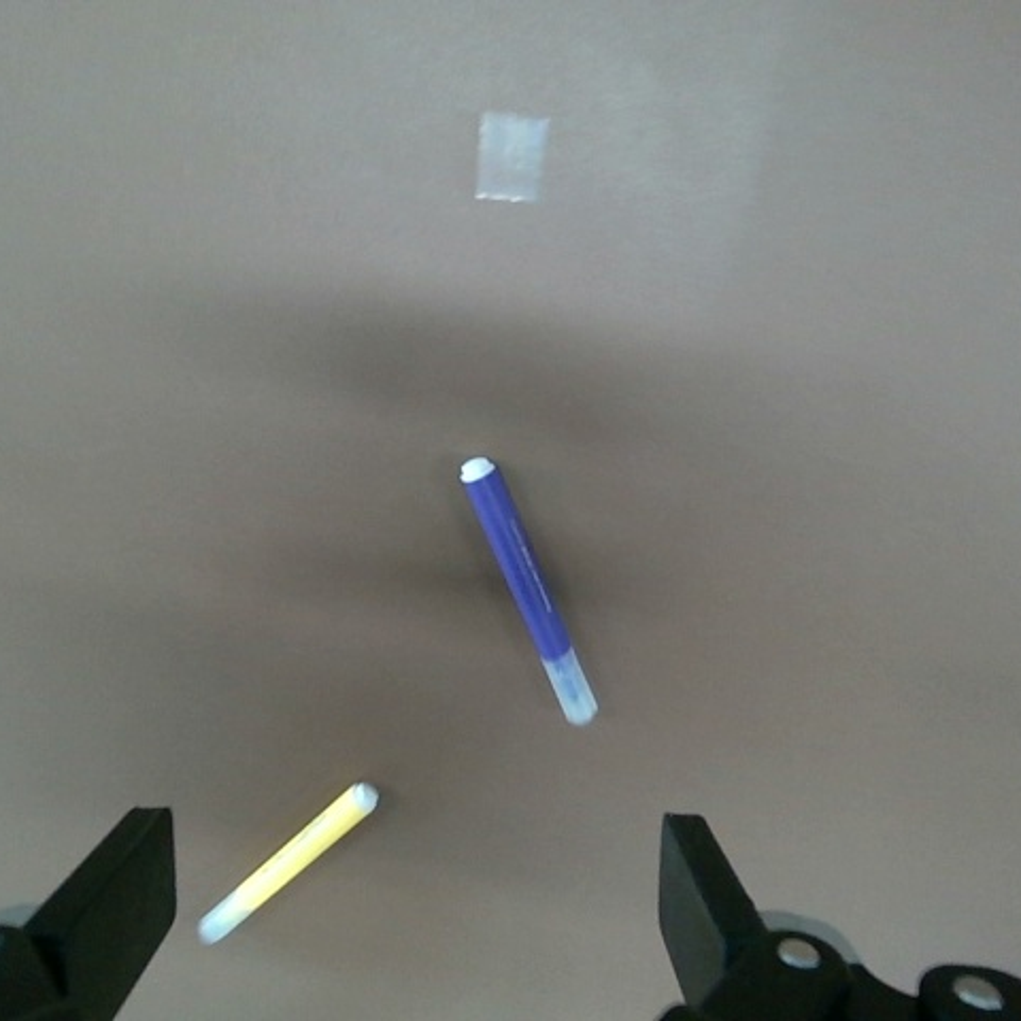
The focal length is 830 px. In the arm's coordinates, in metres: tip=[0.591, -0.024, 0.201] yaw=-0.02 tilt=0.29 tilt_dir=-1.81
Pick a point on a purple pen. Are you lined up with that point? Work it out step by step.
Purple pen: pixel (481, 479)
Where the gripper would land: (476, 494)
Error right in the picture ≈ 0.002 m
Error up in the picture ≈ 0.007 m
Picture right, in the arm's axes = (cos(yaw), sin(yaw)) = (cos(-0.02), sin(-0.02)) = (1.000, -0.020)
Picture up, in the arm's axes = (-sin(yaw), cos(yaw)) = (0.020, 1.000)
Move = error right × picture right + error up × picture up = 0.002 × (1.000, -0.020) + 0.007 × (0.020, 1.000) = (0.002, 0.007) m
New position = tip + move = (0.591, -0.024) + (0.002, 0.007) = (0.593, -0.017) m
Distance to move = √(0.002² + 0.007²) = 0.007 m
Lined up (within 0.02 m)? 0.007 < 0.02, so yes
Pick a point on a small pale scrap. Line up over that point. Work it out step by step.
Small pale scrap: pixel (511, 137)
Where the gripper would land: (476, 494)
Error right in the picture ≈ 0.015 m
Error up in the picture ≈ 0.139 m
Picture right, in the arm's axes = (cos(yaw), sin(yaw)) = (cos(-0.02), sin(-0.02)) = (1.000, -0.020)
Picture up, in the arm's axes = (-sin(yaw), cos(yaw)) = (0.020, 1.000)
Move = error right × picture right + error up × picture up = 0.015 × (1.000, -0.020) + 0.139 × (0.020, 1.000) = (0.018, 0.139) m
New position = tip + move = (0.591, -0.024) + (0.018, 0.139) = (0.609, 0.115) m
Distance to move = √(0.018² + 0.139²) = 0.140 m
Already lined up (within 0.02 m)? 0.140 ≥ 0.02, so no
